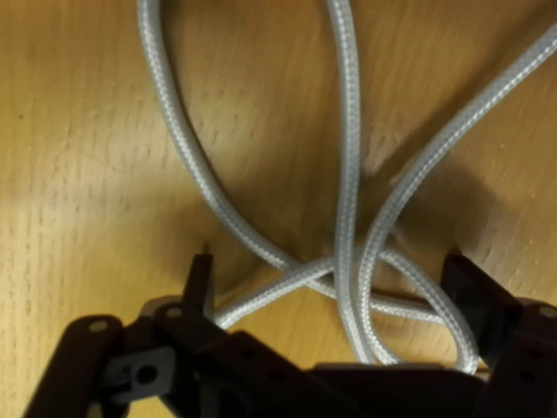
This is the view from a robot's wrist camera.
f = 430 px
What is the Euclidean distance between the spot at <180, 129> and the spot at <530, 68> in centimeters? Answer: about 11.0 cm
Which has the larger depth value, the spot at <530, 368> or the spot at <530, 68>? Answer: the spot at <530, 68>
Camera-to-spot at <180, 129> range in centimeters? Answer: about 14.0 cm
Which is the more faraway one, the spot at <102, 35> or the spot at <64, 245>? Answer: the spot at <64, 245>
